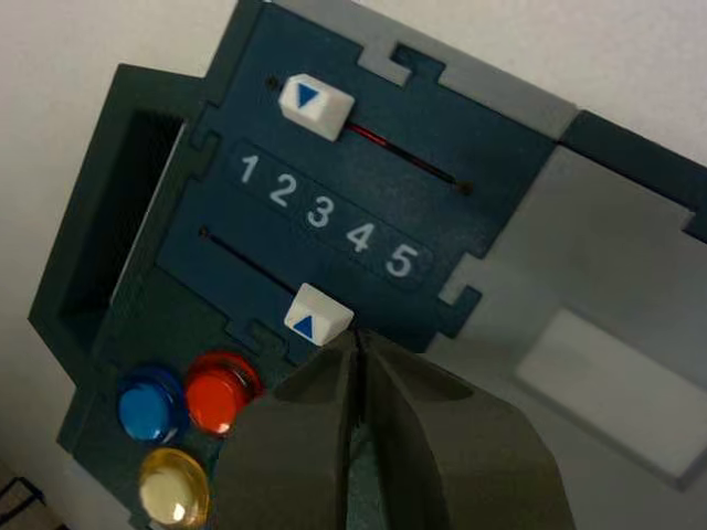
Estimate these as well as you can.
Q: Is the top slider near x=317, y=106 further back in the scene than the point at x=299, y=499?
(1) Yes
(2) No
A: (1) Yes
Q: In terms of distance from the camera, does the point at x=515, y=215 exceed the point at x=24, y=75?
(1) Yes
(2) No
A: (2) No
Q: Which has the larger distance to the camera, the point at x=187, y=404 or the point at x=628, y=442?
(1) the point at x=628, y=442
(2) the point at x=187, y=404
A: (2) the point at x=187, y=404
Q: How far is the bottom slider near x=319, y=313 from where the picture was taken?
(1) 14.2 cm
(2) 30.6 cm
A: (1) 14.2 cm
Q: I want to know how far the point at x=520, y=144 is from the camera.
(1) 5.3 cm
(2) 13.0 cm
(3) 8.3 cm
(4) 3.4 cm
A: (2) 13.0 cm
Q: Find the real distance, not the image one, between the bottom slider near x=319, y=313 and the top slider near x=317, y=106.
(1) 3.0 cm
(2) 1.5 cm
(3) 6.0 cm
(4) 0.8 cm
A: (3) 6.0 cm
